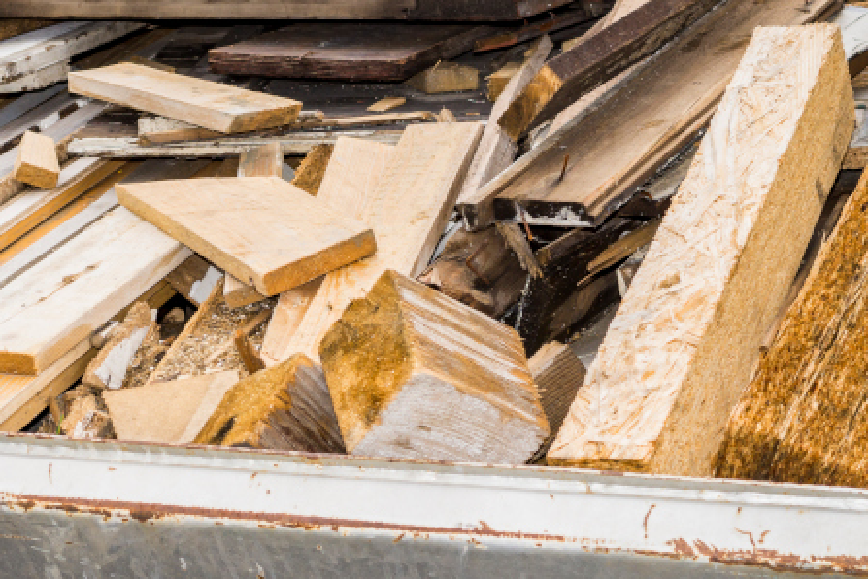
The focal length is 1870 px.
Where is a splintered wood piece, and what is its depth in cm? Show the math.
Position in the image: (719, 263)
Edge pixels: (622, 465), (832, 26)
Apparent size = √((832 - 622)² + (465 - 26)²) = 487 px
True size ≈ 64.9 cm
Distance = focal length × true size / apparent size = 1870 × 64.9 / 487 = 249.2 cm
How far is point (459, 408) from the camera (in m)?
2.318
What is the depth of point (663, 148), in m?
2.871
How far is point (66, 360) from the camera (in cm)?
271.2
